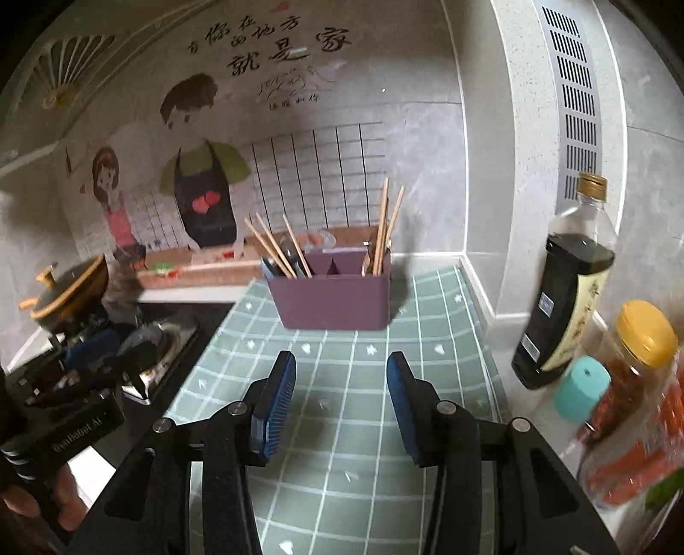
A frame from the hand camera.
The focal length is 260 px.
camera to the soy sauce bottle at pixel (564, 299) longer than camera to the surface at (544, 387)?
nope
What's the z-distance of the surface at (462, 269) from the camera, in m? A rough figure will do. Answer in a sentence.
Relative to the camera, the surface at (462, 269) sits at a depth of 0.45 metres.
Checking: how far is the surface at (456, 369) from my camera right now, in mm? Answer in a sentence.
The camera is separated from the surface at (456, 369) by 320 millimetres.
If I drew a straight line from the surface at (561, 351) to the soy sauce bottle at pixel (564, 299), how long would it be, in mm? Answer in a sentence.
Measured point to point, the surface at (561, 351) and the soy sauce bottle at pixel (564, 299) are 76 millimetres apart.
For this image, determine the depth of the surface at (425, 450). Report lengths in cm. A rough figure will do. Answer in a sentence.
The range from the camera to the surface at (425, 450) is 6 centimetres.
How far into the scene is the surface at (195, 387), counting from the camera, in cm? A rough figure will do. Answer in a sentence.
In this image, the depth of the surface at (195, 387) is roughly 34 centimetres.
